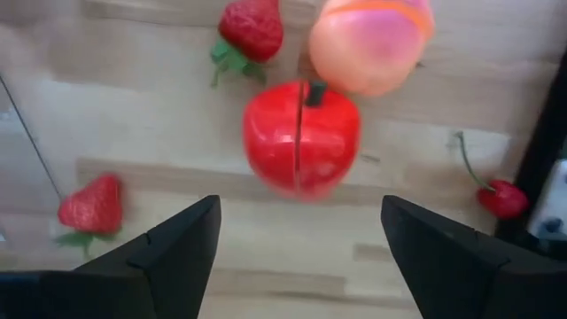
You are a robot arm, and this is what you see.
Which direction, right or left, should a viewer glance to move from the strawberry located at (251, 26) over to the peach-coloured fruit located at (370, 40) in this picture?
Right
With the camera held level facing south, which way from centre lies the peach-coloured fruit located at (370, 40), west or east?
West
